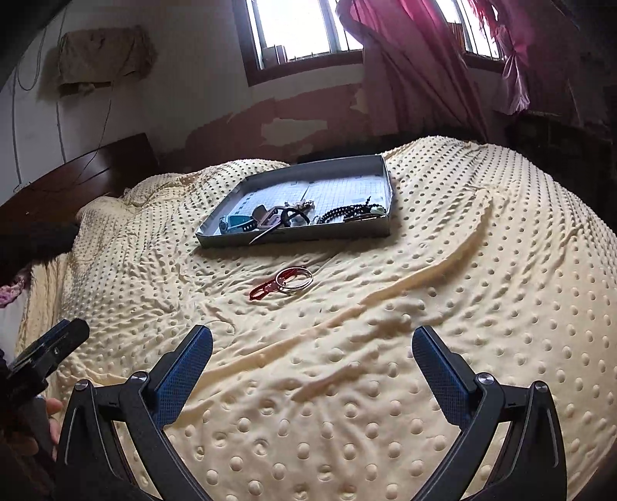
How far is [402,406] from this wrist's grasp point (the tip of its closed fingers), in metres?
0.09

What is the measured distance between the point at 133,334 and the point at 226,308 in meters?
0.14

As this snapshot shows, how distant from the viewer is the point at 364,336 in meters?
0.18

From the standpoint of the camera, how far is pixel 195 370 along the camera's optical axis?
0.09m

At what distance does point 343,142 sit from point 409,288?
3.745 ft

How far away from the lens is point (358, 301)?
0.22m

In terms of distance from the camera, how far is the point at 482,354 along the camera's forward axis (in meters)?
0.14

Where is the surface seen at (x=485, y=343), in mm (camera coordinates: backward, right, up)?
(-145, 143, -68)

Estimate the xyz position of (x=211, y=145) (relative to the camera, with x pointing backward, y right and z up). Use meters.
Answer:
(-1.292, -0.627, 0.729)

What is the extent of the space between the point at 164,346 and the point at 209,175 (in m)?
0.68

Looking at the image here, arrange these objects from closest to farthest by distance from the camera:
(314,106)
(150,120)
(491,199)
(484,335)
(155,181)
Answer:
(484,335), (491,199), (155,181), (314,106), (150,120)

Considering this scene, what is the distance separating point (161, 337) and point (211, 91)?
1464mm

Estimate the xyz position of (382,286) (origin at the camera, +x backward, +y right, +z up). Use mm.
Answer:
(-227, 72, -26)

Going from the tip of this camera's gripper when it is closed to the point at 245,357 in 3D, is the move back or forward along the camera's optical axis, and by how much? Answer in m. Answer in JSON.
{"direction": "forward", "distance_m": 0.057}

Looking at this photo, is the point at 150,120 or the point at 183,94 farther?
the point at 150,120

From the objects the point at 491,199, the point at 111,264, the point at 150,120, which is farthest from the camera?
the point at 150,120

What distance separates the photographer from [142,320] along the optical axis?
0.26m

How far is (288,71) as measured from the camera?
966 millimetres

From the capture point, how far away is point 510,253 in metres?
0.20

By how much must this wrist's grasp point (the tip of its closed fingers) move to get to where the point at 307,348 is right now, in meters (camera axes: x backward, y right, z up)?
(-0.055, -0.003, -0.036)

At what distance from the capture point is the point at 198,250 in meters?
0.41

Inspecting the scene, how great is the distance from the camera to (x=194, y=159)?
53.58 inches

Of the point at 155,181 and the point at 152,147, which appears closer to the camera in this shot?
the point at 155,181

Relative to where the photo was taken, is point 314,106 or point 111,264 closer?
point 111,264

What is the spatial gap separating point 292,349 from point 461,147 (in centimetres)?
62.6

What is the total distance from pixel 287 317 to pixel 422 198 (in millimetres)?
289

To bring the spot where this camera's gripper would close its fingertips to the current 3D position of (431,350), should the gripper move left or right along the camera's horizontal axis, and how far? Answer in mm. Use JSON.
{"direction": "right", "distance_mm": 52}
